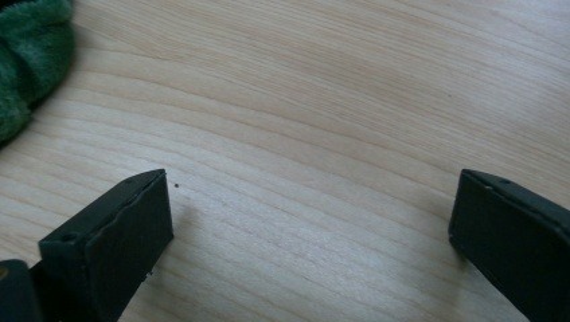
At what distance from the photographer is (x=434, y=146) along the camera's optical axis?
0.11 meters

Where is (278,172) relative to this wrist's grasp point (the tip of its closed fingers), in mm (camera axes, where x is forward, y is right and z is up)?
(-8, -11, 2)

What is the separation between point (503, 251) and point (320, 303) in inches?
1.89

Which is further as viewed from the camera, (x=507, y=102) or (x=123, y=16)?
(x=123, y=16)

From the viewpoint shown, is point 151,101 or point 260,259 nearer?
point 260,259

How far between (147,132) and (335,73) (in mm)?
81

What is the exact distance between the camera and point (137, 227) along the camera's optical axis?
66mm

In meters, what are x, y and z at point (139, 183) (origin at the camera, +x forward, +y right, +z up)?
(0.072, -0.036, -0.006)

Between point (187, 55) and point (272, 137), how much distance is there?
59 millimetres

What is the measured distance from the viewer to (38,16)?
0.387ft

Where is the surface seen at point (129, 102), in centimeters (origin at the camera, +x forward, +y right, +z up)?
(12.0, -6.4, 2.4)

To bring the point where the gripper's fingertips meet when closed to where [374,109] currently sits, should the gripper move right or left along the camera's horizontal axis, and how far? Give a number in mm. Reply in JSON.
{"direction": "right", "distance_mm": 28}

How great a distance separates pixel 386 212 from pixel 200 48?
0.11 m

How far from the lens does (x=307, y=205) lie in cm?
9.9

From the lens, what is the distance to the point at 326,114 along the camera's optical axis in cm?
11.7

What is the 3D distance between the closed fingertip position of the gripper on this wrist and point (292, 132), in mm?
18

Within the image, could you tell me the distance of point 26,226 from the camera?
0.310ft

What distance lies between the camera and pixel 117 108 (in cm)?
11.8

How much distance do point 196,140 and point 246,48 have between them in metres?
0.05

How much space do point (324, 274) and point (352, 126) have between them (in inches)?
2.23

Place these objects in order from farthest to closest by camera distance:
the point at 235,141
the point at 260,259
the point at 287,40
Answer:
the point at 287,40
the point at 235,141
the point at 260,259

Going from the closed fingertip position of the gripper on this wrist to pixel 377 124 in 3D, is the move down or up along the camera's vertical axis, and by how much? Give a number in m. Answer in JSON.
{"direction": "up", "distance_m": 0.021}

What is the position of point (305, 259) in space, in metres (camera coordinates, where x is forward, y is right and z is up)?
(0.090, 0.007, -0.030)

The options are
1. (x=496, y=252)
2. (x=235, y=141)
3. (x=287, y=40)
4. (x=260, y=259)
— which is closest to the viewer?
(x=496, y=252)

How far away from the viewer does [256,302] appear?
8.4cm

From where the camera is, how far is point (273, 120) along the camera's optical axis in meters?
0.12

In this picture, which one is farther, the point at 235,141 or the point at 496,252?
the point at 235,141
